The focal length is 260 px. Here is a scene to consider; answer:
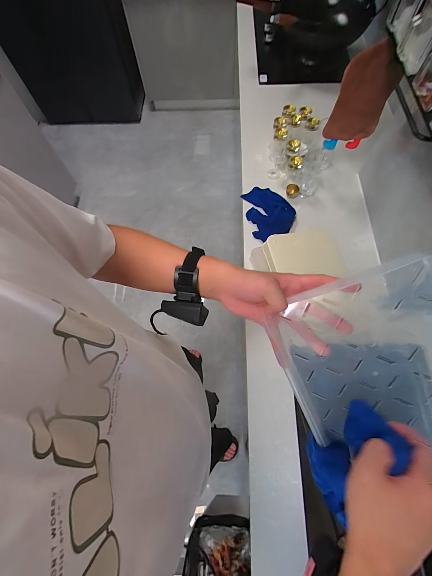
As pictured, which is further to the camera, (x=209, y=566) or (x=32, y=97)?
(x=32, y=97)

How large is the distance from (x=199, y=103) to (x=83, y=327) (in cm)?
228.7

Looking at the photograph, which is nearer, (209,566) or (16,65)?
(209,566)

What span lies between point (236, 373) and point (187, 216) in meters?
1.090

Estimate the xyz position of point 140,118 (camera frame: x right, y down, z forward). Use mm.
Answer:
(-593, -1331, 2019)

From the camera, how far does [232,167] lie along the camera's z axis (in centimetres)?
183.0

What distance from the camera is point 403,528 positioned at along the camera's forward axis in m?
0.241

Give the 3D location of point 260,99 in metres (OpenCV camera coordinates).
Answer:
(0.205, -0.857, 1.174)

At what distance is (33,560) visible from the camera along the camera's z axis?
0.144 meters

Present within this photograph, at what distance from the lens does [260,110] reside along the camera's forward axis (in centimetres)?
123.0

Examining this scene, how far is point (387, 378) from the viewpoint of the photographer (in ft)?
1.166

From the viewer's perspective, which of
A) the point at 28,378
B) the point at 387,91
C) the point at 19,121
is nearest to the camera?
the point at 28,378

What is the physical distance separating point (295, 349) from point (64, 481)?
31.5cm

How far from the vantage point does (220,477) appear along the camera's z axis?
1.185 m

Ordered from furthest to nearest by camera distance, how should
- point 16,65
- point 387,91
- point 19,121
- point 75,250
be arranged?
point 16,65 → point 19,121 → point 387,91 → point 75,250

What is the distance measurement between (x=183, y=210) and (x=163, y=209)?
14.0 centimetres

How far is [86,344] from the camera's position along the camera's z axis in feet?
0.758

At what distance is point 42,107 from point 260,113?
5.885ft

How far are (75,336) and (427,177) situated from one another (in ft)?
2.842

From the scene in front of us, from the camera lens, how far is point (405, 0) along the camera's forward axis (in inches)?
17.54

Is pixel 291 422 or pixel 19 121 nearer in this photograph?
pixel 291 422

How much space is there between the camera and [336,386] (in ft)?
1.263

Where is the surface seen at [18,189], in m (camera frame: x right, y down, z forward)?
(-0.179, -0.090, 0.234)
